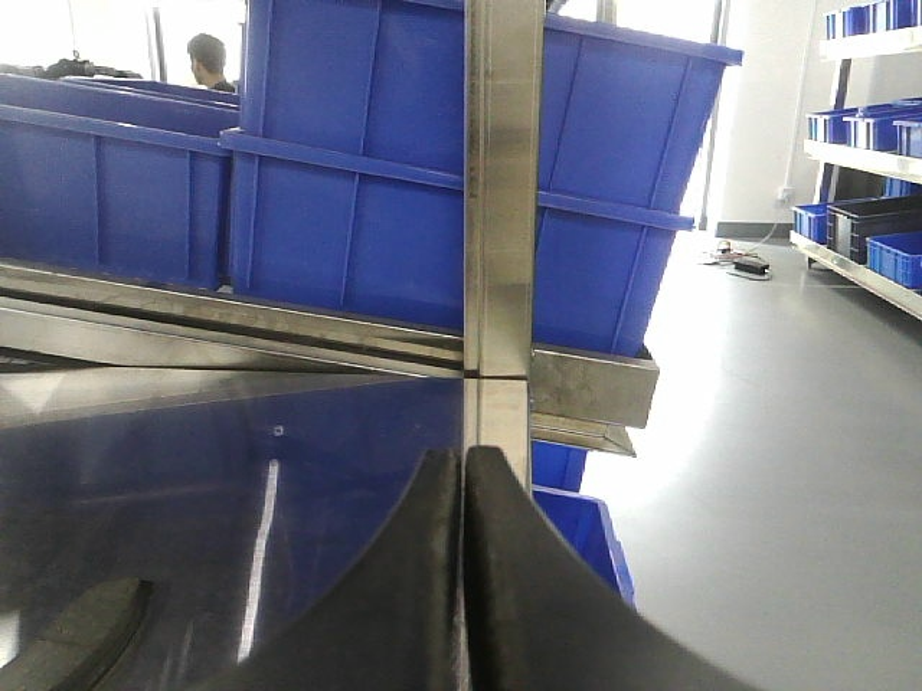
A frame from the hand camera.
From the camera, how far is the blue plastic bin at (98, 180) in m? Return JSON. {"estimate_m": 0.775}
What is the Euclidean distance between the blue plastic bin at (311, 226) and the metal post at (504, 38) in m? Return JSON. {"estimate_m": 0.281}
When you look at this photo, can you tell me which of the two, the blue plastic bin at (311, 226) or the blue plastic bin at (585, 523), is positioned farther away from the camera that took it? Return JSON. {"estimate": "blue plastic bin at (585, 523)"}
